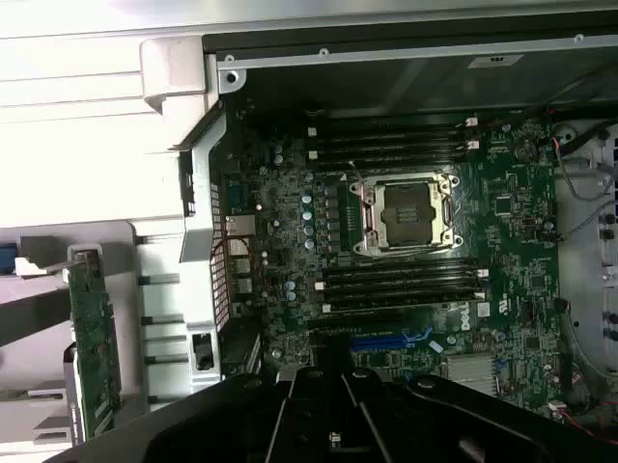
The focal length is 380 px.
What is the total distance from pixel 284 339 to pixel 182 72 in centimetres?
24.5

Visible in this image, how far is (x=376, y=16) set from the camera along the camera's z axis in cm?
35.5

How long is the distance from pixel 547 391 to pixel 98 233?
0.46 metres

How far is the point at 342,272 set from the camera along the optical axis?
0.35 metres

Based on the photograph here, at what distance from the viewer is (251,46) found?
0.652 feet

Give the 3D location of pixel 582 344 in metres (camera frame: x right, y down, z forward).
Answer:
(0.274, 0.108, 0.375)

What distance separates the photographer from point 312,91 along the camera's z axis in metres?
0.28

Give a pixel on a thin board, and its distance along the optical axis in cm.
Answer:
[94,338], 31.2 cm

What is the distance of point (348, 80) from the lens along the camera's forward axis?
0.866 ft

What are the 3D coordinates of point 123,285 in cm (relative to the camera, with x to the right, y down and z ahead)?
(-17.9, 4.7, 36.7)

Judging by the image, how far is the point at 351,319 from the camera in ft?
1.16

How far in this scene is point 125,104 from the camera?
0.36 meters

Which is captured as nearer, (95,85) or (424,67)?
(424,67)

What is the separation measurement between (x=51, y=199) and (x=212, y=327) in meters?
0.27

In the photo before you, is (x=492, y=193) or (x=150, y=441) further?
(x=492, y=193)

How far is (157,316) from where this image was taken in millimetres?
371

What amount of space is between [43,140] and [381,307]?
1.186 ft

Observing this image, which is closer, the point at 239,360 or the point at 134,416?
the point at 239,360
